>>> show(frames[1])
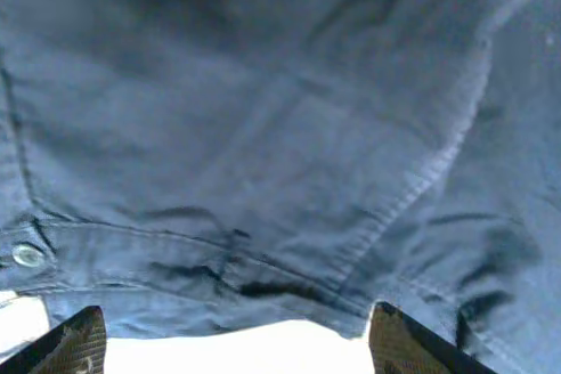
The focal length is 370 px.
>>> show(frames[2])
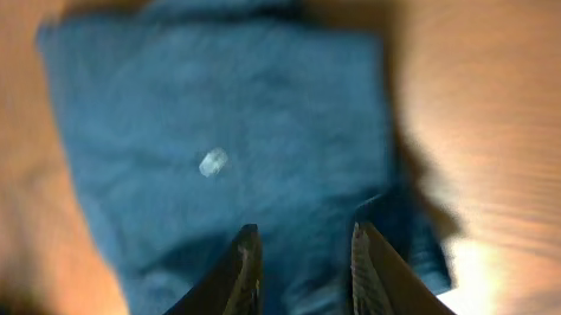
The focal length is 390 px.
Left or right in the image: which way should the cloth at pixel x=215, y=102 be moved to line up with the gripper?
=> Right
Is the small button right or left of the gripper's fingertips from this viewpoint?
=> Left
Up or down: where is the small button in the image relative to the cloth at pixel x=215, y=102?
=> Down
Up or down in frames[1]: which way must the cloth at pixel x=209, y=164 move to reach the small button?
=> Down
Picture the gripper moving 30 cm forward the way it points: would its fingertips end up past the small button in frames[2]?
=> Yes
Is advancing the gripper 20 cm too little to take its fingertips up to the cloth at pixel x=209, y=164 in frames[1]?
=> No
